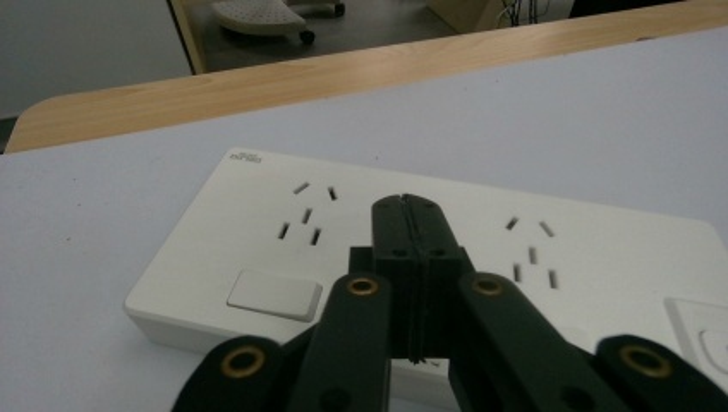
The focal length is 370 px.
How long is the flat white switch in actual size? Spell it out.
Three centimetres.
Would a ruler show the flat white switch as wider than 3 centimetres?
No.
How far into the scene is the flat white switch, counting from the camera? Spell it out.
Twelve centimetres.
